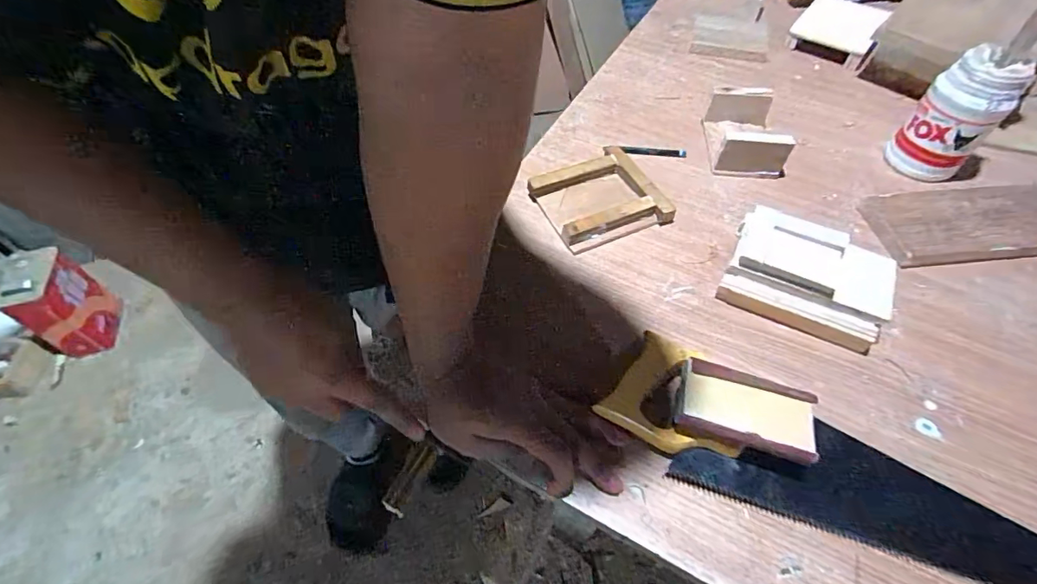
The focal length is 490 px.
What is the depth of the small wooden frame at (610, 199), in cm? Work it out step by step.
Edges: (526, 183), (675, 215)
Real span ≈ 17.6 cm
Apparent span = √((675 - 526)² + (215 - 183)²) = 152 px
Distance = focal length · real span / apparent span = 490 · 17.6 / 152 = 56.7 cm
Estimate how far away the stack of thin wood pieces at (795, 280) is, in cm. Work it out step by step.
Edges: (734, 249), (894, 308)
Real span ≈ 16.7 cm
Apparent span = √((894 - 734)² + (308 - 249)²) = 171 px
Distance = focal length · real span / apparent span = 490 · 16.7 / 171 = 47.9 cm
